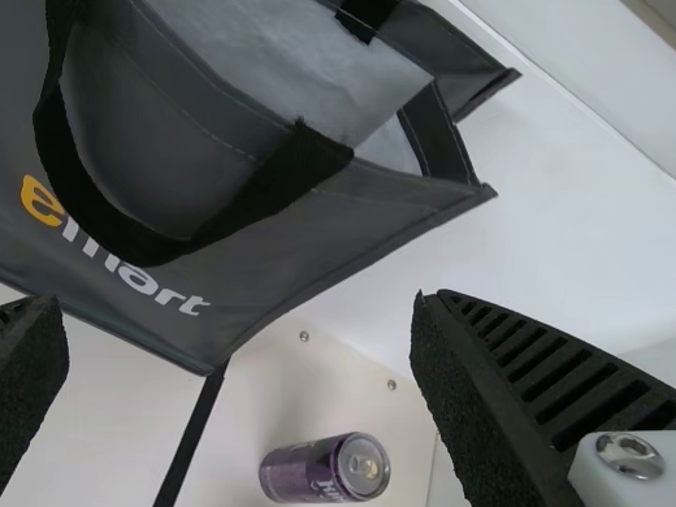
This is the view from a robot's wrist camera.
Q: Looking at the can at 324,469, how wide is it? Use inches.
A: 2.1
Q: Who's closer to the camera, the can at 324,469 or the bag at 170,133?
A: bag
